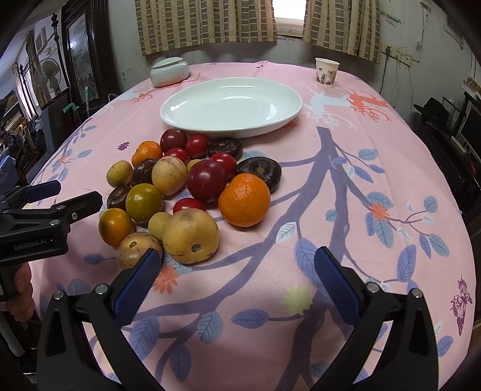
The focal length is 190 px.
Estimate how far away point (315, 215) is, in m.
0.173
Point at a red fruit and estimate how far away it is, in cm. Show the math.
Location: (206, 181)
Edges: (195, 198), (217, 162)
Size in pixels = √((217 - 195)² + (198 - 162)²) = 42 px
Real size ≈ 3.8 cm
Depth = focal length · real size / size in pixels = 190 · 3.8 / 42 = 17.2 cm
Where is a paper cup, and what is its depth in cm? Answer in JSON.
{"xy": [326, 68], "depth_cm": 37.7}
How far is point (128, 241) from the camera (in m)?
0.133
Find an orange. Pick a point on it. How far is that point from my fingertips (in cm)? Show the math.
Where the fingertips would meet: at (239, 247), depth ≈ 12.9 cm
Orange: at (244, 202), depth ≈ 14.5 cm
Ahead = object depth - fingertip depth = 14.5 - 12.9 = 1.6 cm
Right of the fingertips ≈ 0.4 cm
Down from the fingertips ≈ -3.2 cm
Total distance = √(ahead² + right² + down²) = √(1.6² + 0.4² + (-3.2)²) = 3.6 cm
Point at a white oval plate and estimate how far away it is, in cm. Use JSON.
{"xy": [237, 107], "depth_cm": 32.1}
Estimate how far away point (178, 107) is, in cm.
32.5
